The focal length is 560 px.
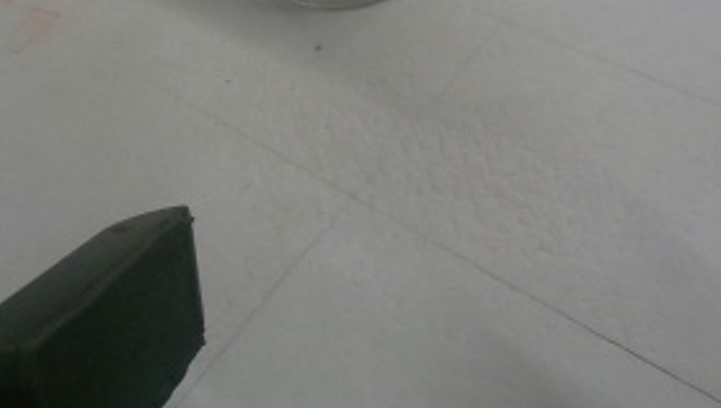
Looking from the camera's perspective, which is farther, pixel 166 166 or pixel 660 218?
pixel 166 166

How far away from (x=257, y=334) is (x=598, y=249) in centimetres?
9.6

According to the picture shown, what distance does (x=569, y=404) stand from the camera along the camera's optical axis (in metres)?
0.132

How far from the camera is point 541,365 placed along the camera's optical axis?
13.8 cm

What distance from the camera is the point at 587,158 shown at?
6.60 inches

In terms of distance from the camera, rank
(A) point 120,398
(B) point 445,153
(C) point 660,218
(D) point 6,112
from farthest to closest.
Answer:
(D) point 6,112 → (B) point 445,153 → (C) point 660,218 → (A) point 120,398

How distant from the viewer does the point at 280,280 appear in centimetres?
16.0

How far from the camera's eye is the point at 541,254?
0.502ft

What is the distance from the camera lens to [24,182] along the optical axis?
7.55 inches

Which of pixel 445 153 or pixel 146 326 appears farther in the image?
pixel 445 153

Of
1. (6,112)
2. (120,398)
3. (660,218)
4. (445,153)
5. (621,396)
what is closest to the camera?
(120,398)

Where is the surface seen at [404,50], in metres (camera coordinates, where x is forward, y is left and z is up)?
(0.202, -0.016, 0.056)

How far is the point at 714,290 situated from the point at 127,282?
5.56 inches

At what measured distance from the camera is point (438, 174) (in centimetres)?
17.2

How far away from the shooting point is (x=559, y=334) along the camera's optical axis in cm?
14.1

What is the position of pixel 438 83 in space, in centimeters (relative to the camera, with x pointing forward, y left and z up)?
(19.1, -2.7, 4.1)

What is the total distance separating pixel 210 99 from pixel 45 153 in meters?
0.055

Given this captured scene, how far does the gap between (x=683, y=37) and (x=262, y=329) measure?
0.569 ft

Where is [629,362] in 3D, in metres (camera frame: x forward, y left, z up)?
(0.135, -0.067, -0.040)

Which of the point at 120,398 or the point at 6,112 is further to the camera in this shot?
the point at 6,112

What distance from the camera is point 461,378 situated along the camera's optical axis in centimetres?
13.9

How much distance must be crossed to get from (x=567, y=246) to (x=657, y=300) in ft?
0.090
